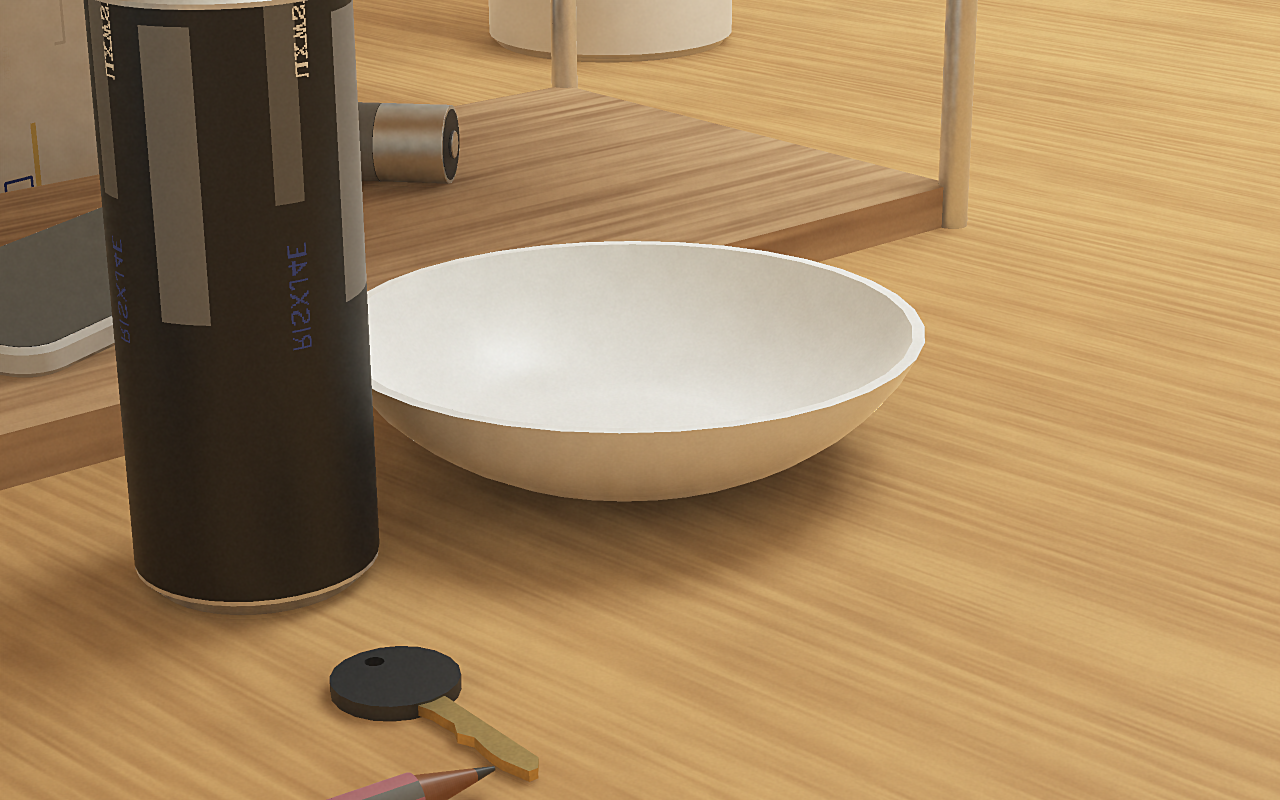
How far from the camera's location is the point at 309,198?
1.476 feet

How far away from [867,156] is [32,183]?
0.984 feet

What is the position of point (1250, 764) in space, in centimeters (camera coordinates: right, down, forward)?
(11.3, 6.7, 41.7)

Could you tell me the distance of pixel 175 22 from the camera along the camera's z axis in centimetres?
43.0

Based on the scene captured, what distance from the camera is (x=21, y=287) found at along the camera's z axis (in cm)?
62.0

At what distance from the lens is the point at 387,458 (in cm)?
56.1

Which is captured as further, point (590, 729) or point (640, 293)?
point (640, 293)

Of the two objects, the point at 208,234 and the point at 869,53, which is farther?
the point at 869,53

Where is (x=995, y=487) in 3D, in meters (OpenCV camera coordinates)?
(0.085, 0.021, 0.542)

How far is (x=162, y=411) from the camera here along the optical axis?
0.461 meters

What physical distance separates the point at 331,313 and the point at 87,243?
22.3cm

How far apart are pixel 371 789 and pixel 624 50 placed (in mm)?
639

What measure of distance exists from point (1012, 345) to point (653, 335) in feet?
0.345

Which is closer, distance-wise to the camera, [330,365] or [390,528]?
[330,365]

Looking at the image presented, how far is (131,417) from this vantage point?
46.9cm

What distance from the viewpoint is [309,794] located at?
0.409m

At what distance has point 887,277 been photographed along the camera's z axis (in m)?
0.699
